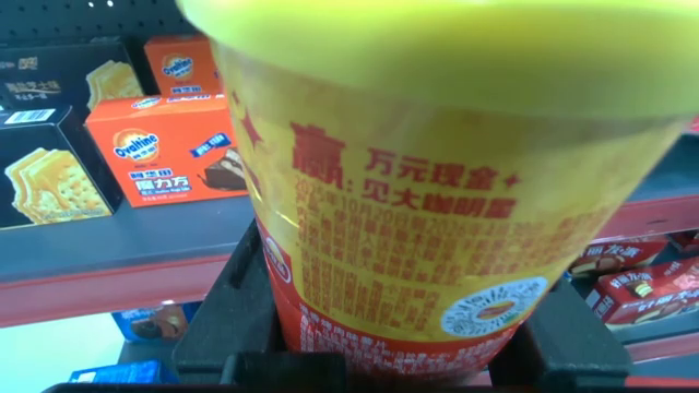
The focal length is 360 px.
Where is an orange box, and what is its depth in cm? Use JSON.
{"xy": [164, 137], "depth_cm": 31.0}
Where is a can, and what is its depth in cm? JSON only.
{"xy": [457, 126], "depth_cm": 3.8}
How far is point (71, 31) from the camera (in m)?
0.430
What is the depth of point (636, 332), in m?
0.703
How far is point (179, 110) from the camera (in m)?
0.300
